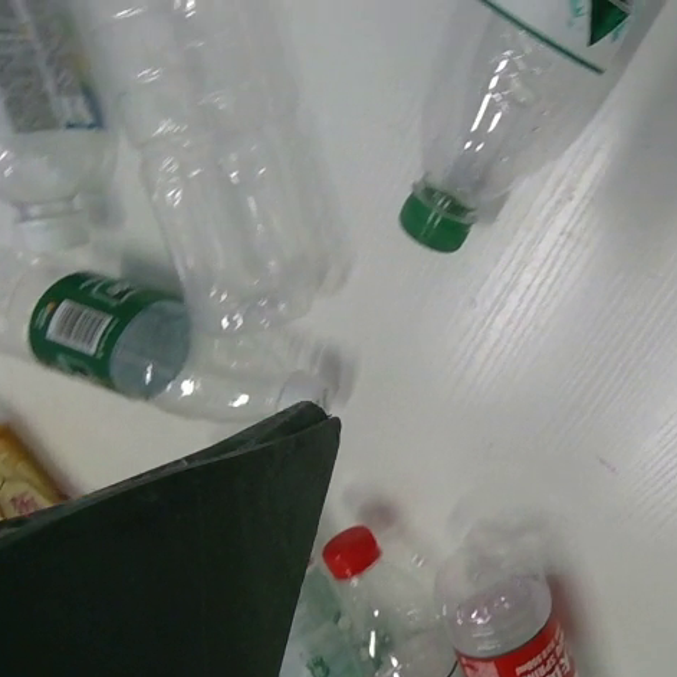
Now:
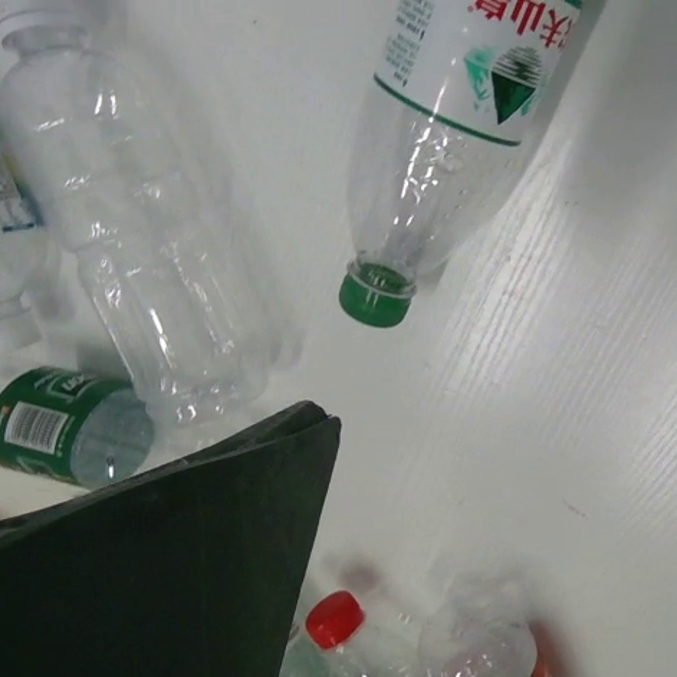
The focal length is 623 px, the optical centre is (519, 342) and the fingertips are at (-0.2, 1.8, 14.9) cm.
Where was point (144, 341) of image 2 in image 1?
[199, 245]
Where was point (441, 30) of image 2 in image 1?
out of view
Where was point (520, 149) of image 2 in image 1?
[601, 81]
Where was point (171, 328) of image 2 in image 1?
[227, 235]
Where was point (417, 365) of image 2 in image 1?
[464, 301]
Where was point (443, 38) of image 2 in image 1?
out of view
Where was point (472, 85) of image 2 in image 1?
[568, 2]
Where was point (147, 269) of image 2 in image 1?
[210, 172]
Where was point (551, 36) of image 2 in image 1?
out of view
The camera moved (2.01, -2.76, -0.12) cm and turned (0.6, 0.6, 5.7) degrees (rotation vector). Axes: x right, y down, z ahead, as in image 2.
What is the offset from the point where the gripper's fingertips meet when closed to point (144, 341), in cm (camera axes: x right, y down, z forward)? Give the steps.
In image 1: (199, 245)
Lens distortion: small
Corrected for the turn = (199, 245) rotated by (-0.6, -0.6, -5.7) degrees = (183, 284)
Shift in y = 284 - 341 = -57 px
Pixels from centre = 284 - 342 = -58 px
Depth = (focal length * move down - pixels from centre * move ahead) / shift = (623 * (-2.76) - (-58) * (-0.12)) / (-57) = (-1719.48 - 6.96) / (-57) = -1726.44 / (-57) = 30.3 cm
Right of the camera ≈ -18.4 cm
Down from the camera ≈ 0.0 cm
Offset = (right, down, depth) - fingertips = (-18.4, 0.0, 30.3) - (-0.2, 1.8, 14.9) = (-18.2, -1.8, 15.4) cm
If I closed now, would that point be between the fingertips? no
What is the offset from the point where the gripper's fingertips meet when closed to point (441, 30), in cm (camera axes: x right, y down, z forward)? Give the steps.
In image 1: out of view, so can't triangulate
Depth ≈ 20.9 cm
Right of the camera = (x - centre x) * depth / focal length = (441 - 519) * 20.9 / 623 = -2.6 cm
Down from the camera = (y - centre y) * depth / focal length = (30 - 342) * 20.9 / 623 = -10.5 cm
Offset = (right, down, depth) - fingertips = (-2.6, -10.5, 20.9) - (-0.2, 1.8, 14.9) = (-2.4, -12.3, 6.0) cm
If I closed now, would that point be between the fingertips? no
